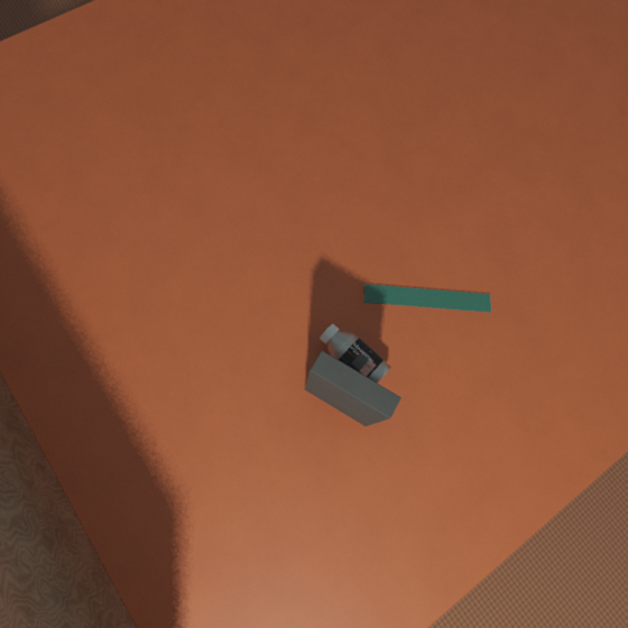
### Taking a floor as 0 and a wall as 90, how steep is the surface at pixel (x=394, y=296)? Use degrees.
0

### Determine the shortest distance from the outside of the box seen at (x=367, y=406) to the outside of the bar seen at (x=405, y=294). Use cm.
14

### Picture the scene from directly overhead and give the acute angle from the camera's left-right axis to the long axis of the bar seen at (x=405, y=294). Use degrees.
4

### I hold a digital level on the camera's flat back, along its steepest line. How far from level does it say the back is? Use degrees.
17

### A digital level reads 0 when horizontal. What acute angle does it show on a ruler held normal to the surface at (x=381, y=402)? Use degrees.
90

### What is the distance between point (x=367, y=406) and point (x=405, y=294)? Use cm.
27

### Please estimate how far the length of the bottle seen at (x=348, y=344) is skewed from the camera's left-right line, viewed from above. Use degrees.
43

